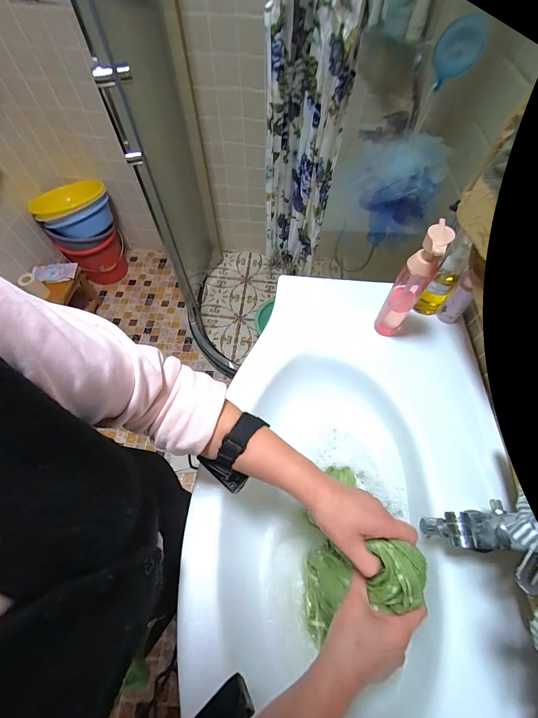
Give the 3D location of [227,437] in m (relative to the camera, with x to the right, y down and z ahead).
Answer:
(-0.046, 0.087, 0.326)

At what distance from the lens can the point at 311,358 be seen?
0.615 metres

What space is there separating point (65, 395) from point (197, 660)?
1.292ft

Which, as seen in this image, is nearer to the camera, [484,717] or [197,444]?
[197,444]

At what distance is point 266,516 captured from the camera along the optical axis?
530 millimetres

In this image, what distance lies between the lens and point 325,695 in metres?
0.266

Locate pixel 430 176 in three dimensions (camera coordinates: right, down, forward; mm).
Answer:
(346, -392, 616)

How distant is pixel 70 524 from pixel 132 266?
7.384 ft

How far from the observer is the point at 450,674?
39.6cm

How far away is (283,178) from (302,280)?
0.729 ft

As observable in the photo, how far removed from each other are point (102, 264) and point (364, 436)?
6.705ft

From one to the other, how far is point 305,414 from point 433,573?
31.6 centimetres

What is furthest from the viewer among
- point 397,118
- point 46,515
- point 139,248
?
point 139,248

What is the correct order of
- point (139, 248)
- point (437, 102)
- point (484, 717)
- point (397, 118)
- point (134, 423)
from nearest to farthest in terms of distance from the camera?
point (134, 423) < point (484, 717) < point (437, 102) < point (397, 118) < point (139, 248)

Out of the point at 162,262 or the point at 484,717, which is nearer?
the point at 484,717

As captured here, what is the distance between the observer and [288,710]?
10.45 inches

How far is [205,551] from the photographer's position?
0.455m

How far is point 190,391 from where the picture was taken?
0.326 m

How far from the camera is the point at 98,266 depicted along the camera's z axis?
6.436 feet

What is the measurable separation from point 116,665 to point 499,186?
2.293 feet

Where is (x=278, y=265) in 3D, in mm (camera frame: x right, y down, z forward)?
(25, -239, 745)

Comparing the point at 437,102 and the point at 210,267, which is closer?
the point at 437,102

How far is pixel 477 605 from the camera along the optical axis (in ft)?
1.344
